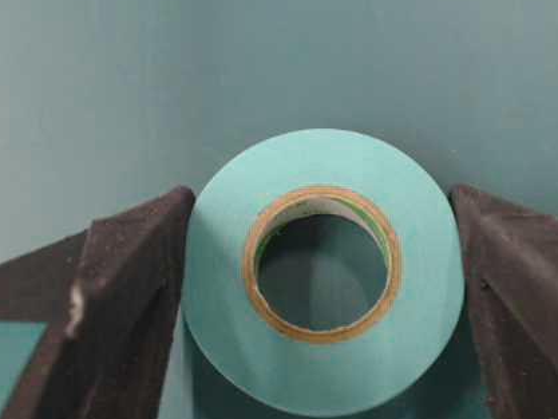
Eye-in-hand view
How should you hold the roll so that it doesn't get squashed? Grip it by opposite sides of its outer edge with just enough force to keep it from slipping.
Need depth of the tape at <323, 268> from the camera. Round it. Say it as you would aloud. Seventeen centimetres
Do you think point <424, 253> or point <35, 118> is closer to the camera? Point <424, 253>
Hey, which is nearer the camera, point <44, 347> or point <98, 90>? Point <44, 347>
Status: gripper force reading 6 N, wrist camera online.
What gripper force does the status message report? 6 N
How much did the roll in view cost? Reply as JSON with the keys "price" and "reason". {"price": null, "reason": "The photo doesn't show what the roll cost, so I can't tell."}
Checking: how far is point <79, 407> from my camera right now? Round it. Say it as you would aloud. Ten centimetres
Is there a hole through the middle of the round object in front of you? Yes, it has a round hole through its middle.
